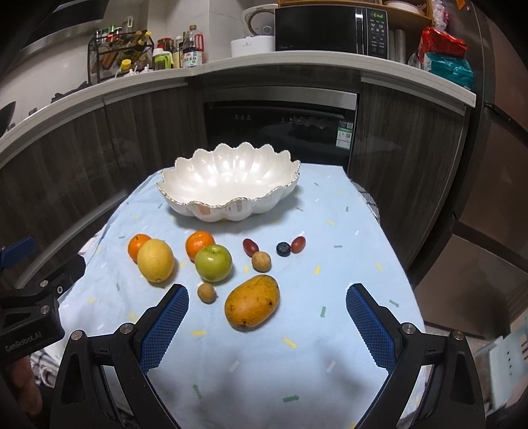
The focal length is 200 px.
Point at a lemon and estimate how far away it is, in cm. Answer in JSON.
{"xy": [155, 260], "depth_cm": 22.6}
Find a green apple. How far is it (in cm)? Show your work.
Location: (213, 263)
Edge pixels: (207, 244), (220, 281)
Apparent size = sqrt((220 - 207)^2 + (281 - 244)^2) = 39 px
Actual size: about 4.9 cm
Distance from the camera = focal length * actual size / apparent size = 200 * 4.9 / 39 = 25.1 cm
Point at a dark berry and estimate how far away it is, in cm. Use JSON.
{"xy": [283, 248], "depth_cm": 28.8}
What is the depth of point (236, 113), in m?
0.656
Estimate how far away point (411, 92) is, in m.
0.338
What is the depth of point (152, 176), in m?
0.502
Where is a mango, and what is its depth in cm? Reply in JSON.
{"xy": [252, 302], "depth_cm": 19.5}
